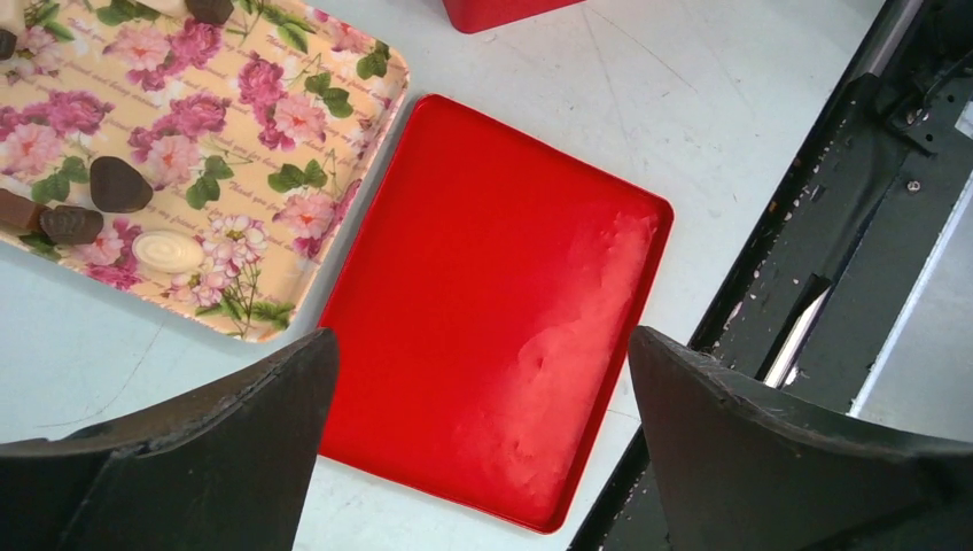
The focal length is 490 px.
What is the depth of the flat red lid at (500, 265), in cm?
33.7
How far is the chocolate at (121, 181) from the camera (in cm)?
29.2
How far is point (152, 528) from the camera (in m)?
0.066
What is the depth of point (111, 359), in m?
0.305
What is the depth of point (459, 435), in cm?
33.2
